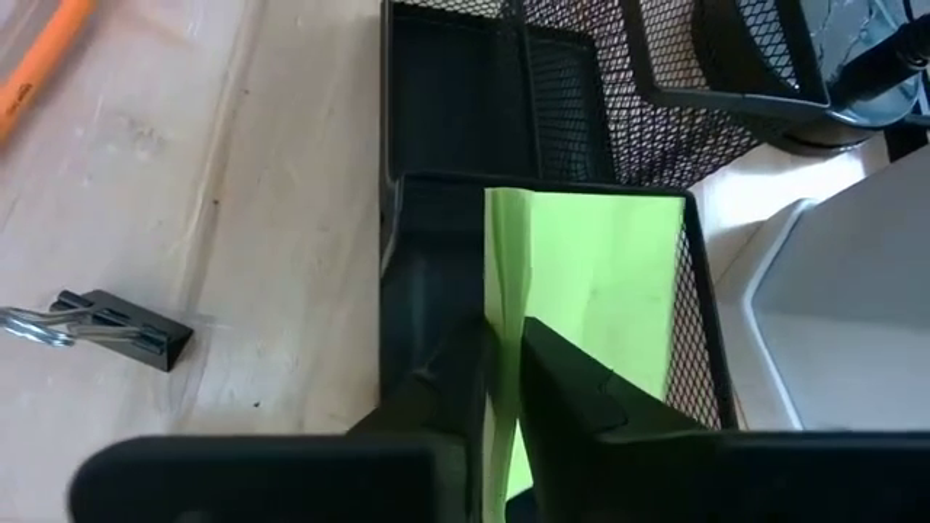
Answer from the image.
claw alignment to the orange pencil = 15.8 cm to the left and 5.8 cm up
end effector advance needed to reach the orange pencil = 7.6 cm
